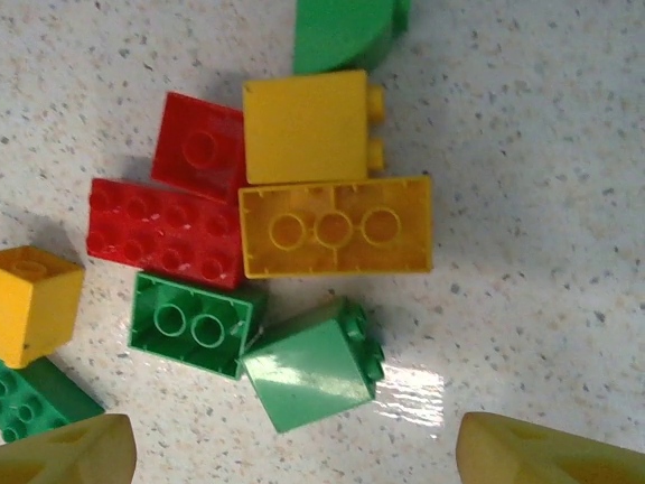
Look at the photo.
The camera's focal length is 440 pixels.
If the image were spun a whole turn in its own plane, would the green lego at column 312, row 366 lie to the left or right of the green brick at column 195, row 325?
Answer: right
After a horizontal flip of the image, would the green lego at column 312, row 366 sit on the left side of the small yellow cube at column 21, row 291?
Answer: yes
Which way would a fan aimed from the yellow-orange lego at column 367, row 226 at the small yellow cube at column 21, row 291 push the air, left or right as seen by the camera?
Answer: left
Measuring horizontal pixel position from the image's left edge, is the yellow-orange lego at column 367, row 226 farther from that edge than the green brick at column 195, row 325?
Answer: yes
